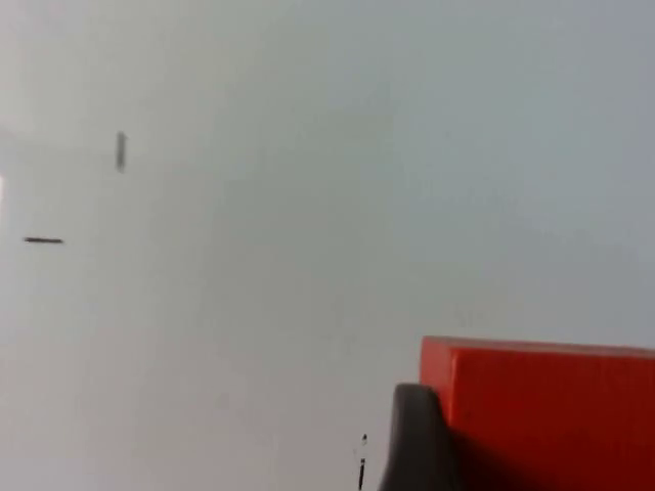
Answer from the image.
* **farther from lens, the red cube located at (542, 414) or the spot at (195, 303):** spot at (195, 303)
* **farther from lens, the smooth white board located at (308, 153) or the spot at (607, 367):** smooth white board located at (308, 153)
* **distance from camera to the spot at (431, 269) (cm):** 23
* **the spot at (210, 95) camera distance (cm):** 24
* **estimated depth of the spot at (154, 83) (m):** 0.24
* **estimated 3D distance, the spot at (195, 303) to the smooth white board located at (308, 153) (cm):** 7
